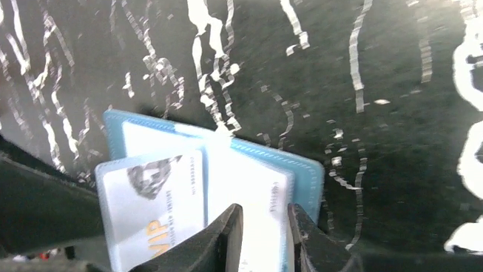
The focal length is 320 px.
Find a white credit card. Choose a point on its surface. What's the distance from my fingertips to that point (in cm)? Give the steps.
Where the fingertips would meet: pixel (262, 211), depth ≈ 14.9 cm
White credit card: pixel (151, 195), depth ≈ 17.7 cm
Ahead = object depth − fingertip depth = 17.7 − 14.9 = 2.8 cm
Right of the fingertips ≈ -6.3 cm
Down from the fingertips ≈ -0.5 cm
Distance = √(ahead² + right² + down²) = √(2.8² + (-6.3)² + (-0.5)²) = 6.9 cm
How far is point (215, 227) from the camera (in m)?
0.110
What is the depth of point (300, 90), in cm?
15.8
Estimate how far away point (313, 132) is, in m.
0.162
